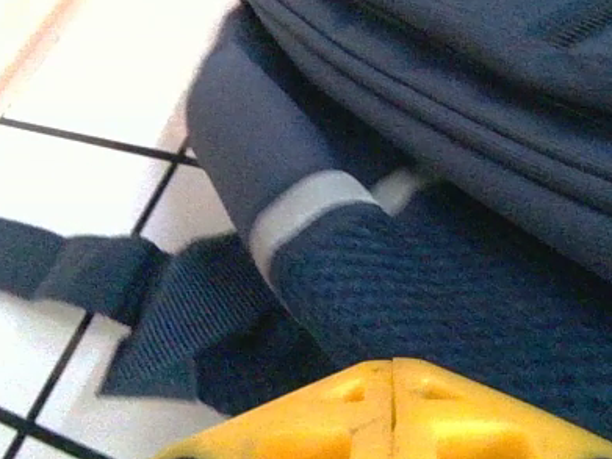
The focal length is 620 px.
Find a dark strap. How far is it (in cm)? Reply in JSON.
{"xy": [194, 303], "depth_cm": 17.0}
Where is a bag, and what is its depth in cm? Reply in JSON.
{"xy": [584, 122], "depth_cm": 11.5}
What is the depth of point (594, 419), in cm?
10.0
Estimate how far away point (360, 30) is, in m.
0.151
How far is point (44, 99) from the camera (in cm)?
26.9
